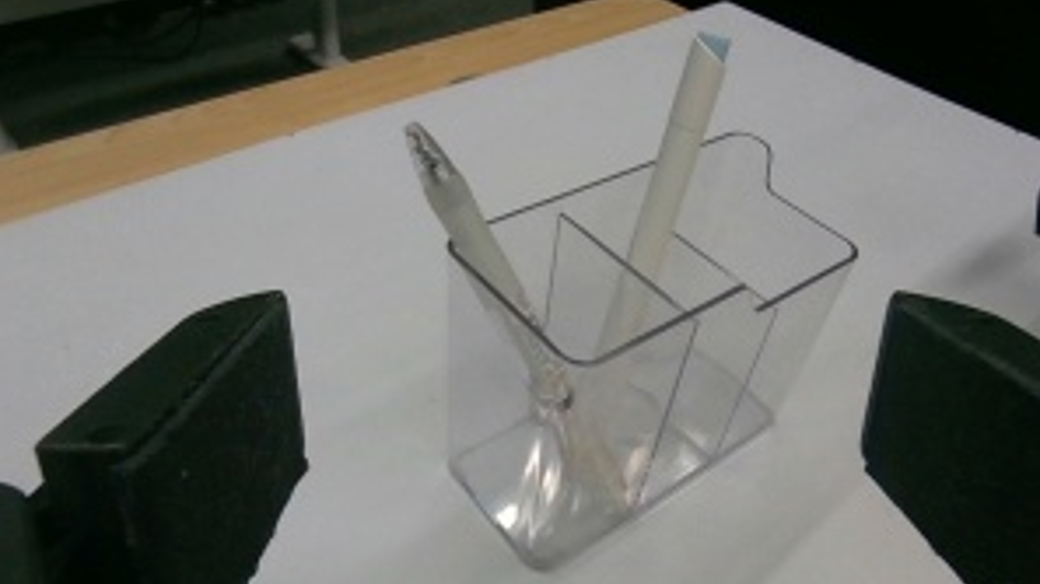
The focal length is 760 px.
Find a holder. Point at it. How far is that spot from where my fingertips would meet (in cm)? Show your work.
Where the fingertips would meet: pixel (600, 384), depth ≈ 11.2 cm
Holder: pixel (590, 428), depth ≈ 20.9 cm
Ahead = object depth − fingertip depth = 20.9 − 11.2 = 9.7 cm
Right of the fingertips ≈ 0.6 cm
Down from the fingertips ≈ 1.4 cm
Total distance = √(ahead² + right² + down²) = √(9.7² + 0.6² + 1.4²) = 9.8 cm
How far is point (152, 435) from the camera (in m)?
0.070
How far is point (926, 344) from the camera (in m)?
0.094
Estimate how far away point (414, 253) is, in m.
0.373
